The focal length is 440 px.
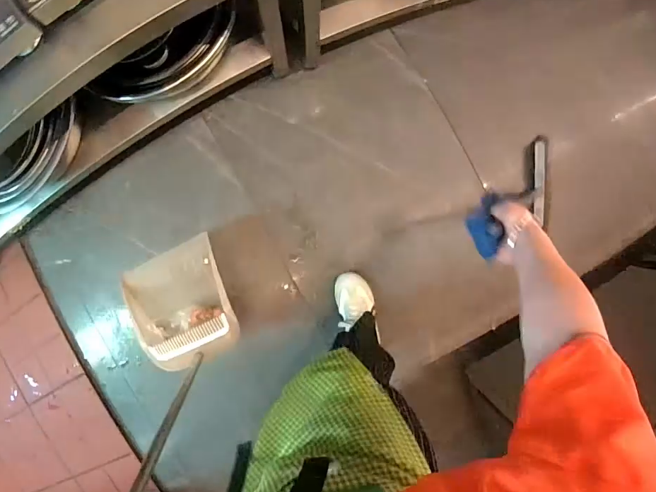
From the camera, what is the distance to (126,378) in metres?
1.161

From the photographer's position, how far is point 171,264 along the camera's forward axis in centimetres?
103.0

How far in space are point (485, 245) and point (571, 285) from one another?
0.617 feet

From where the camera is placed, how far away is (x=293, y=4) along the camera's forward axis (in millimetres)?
766

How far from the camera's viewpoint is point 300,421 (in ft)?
2.129

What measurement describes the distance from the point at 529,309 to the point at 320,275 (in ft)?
2.565

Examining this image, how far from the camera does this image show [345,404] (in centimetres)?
63.0

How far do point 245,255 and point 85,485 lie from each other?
97.5cm

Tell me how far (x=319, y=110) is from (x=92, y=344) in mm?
956

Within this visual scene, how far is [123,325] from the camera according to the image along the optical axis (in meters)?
1.164

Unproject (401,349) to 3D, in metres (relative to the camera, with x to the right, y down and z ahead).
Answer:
(0.199, 0.268, 1.120)

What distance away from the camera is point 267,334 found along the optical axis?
1.142 metres

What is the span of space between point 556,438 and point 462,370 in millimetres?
876

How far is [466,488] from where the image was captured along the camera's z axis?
8.83 inches

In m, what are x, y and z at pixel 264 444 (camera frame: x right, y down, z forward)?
(-0.102, 0.330, 0.665)

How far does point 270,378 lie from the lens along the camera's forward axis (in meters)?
1.141

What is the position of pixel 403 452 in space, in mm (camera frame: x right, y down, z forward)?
(108, 272, 531)
